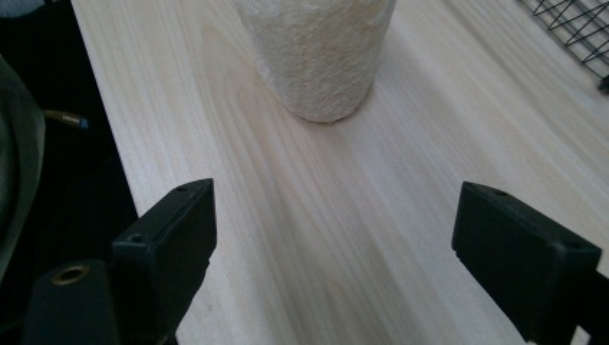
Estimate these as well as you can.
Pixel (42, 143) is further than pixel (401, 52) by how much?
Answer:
around 8.6 cm
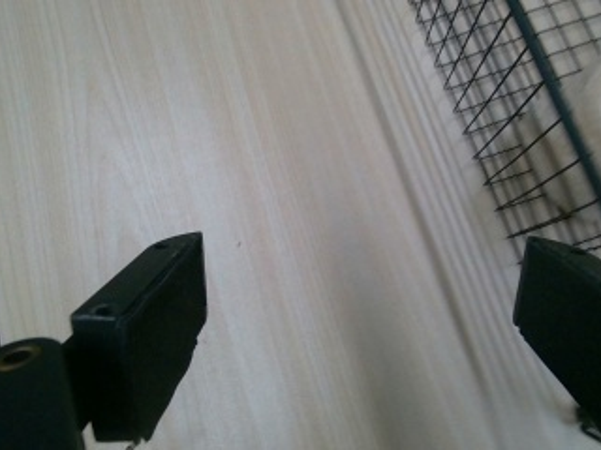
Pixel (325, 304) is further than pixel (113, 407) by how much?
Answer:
around 12.2 cm
